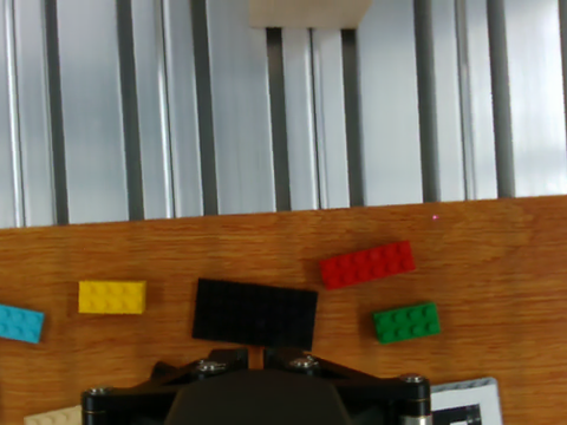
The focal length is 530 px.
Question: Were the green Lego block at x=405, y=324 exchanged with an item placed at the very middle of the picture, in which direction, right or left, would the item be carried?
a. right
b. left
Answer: a

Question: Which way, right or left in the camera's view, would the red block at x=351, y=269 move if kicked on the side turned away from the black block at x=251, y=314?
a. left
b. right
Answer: a

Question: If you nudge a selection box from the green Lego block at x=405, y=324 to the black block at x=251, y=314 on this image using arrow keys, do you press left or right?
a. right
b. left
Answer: b

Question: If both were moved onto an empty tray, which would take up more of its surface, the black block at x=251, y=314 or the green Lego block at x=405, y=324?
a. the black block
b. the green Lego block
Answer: a

